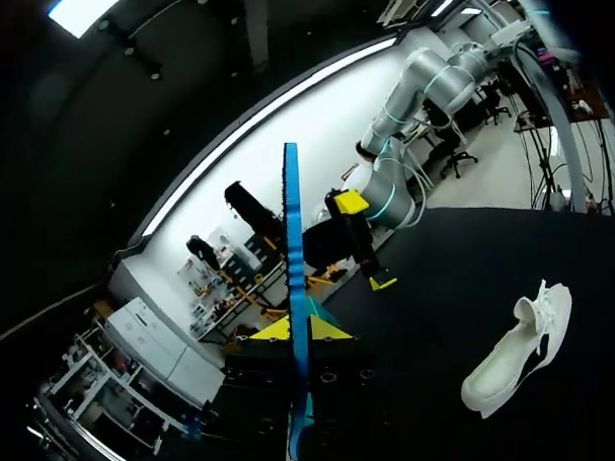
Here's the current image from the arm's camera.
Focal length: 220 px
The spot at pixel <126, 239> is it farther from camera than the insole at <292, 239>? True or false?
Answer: true
